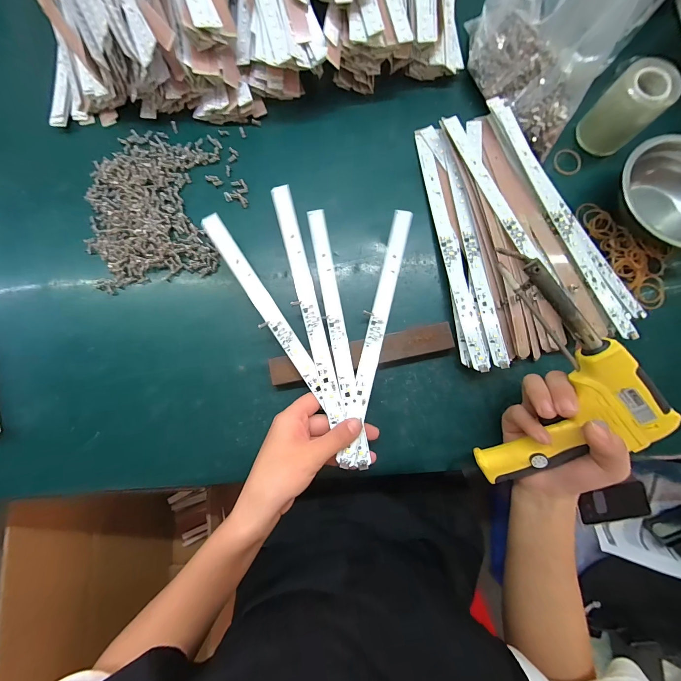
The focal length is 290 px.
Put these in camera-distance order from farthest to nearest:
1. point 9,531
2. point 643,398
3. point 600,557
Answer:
point 600,557, point 9,531, point 643,398

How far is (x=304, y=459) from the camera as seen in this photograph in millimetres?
248

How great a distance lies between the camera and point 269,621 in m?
0.217

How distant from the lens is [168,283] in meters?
0.344

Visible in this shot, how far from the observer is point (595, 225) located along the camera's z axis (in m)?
0.349

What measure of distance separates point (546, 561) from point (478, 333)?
23.2 centimetres

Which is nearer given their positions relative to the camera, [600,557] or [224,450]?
[224,450]

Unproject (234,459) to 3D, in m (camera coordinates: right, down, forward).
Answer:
(-0.115, 0.130, 0.322)

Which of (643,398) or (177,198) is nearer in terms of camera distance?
(643,398)

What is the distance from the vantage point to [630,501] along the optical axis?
63.1 centimetres

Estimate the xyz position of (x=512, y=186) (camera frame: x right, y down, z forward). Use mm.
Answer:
(202, -182, 347)

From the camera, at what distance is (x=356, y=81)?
355 millimetres

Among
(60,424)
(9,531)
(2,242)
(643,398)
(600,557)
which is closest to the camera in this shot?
(643,398)

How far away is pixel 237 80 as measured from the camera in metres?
0.338

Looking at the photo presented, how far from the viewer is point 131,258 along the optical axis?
0.341 metres

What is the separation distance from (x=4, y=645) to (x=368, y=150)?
999 millimetres

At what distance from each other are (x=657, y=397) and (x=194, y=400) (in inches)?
16.40

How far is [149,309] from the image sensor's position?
13.50 inches

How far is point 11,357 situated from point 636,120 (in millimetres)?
750

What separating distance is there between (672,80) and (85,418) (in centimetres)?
71.2

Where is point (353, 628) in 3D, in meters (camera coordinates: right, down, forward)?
(0.009, 0.209, 0.214)

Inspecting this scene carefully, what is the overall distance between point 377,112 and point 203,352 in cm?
36.1

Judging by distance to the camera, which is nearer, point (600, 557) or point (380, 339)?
point (380, 339)
